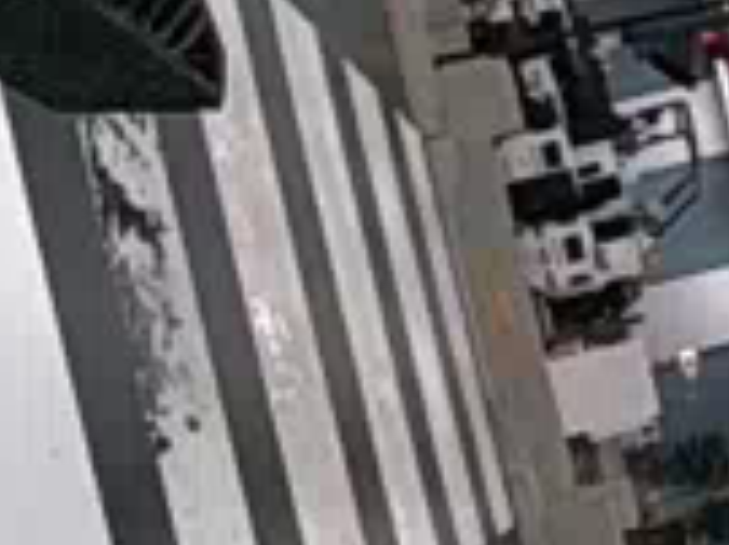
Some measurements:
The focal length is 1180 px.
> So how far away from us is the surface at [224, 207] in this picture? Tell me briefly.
I'd estimate 3.41 metres.
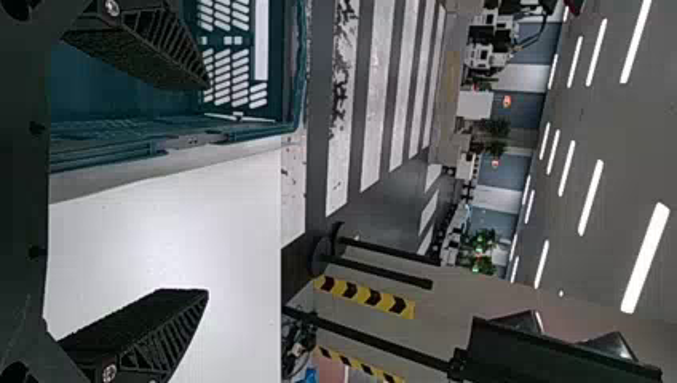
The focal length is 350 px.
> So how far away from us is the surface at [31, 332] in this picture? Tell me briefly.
I'd estimate 0.14 metres.
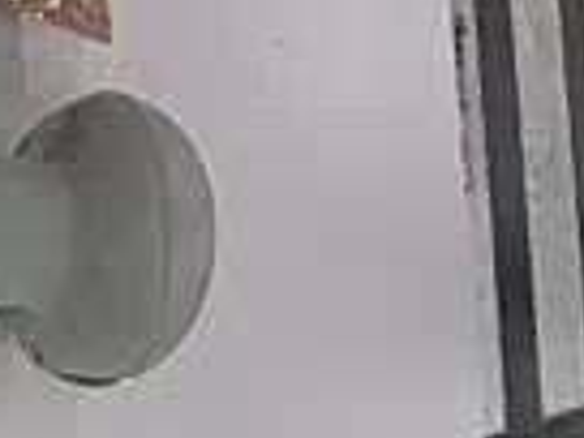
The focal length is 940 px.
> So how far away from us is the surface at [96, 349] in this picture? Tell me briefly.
I'd estimate 0.23 metres.
